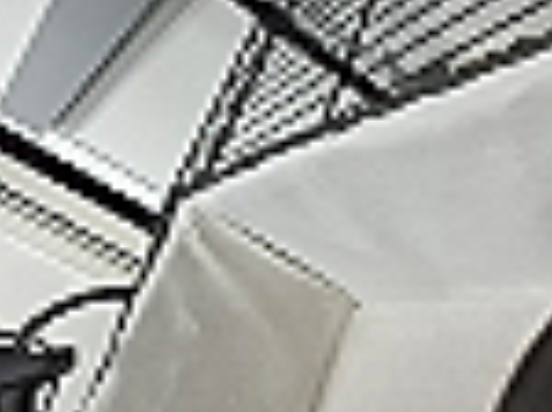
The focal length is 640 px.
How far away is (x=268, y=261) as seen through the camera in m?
0.445

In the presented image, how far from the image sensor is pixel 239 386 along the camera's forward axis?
433mm

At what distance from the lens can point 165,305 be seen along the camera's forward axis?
424 mm

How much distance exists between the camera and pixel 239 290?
439 mm

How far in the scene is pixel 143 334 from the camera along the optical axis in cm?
41.8

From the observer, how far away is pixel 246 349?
0.437 metres

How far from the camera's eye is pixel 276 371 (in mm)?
441

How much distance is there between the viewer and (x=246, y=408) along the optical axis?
43.3 cm

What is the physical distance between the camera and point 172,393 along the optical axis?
41.9cm
